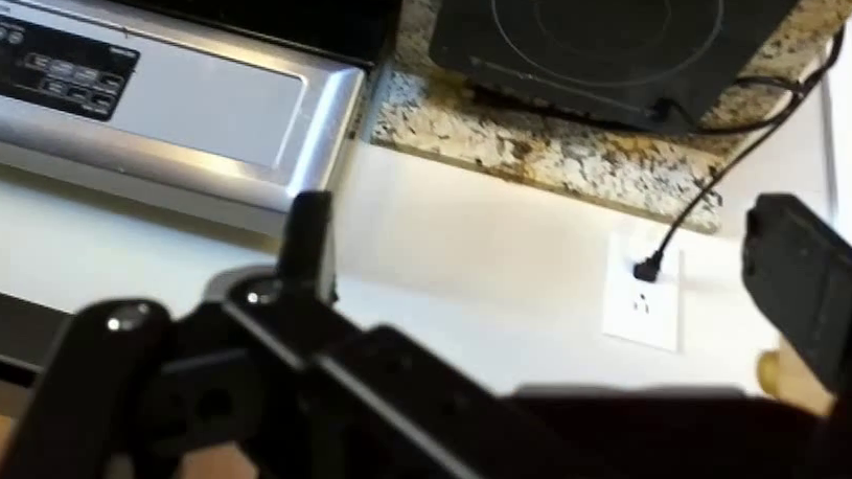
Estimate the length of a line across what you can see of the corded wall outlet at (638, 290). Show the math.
True span ≈ 8.4 cm
Edges: (605, 289), (679, 293)
Apparent span = √((679 - 605)² + (293 - 289)²) = 74 px
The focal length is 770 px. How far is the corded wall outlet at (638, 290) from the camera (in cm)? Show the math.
Distance from the camera = focal length × true span / apparent span = 770 × 8.4 / 74 = 87.4 cm
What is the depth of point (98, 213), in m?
0.819
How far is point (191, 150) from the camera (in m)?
0.725
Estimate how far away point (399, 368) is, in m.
0.091
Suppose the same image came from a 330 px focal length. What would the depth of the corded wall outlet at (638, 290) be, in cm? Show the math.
Distance from the camera = focal length × true span / apparent span = 330 × 8.4 / 74 = 37.5 cm
